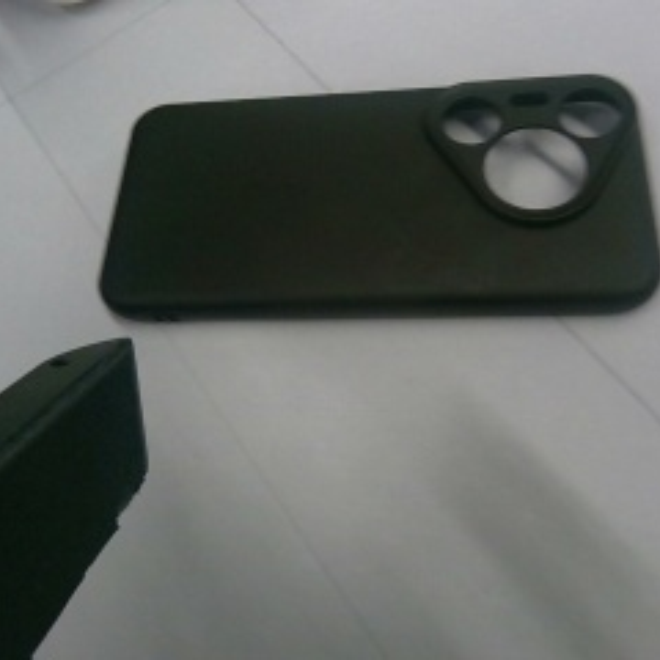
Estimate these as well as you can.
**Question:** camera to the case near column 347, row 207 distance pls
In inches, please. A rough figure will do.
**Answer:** It's roughly 7 in from the lens.

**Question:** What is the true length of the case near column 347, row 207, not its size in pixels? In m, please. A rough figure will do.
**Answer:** Looks like 0.16 m.

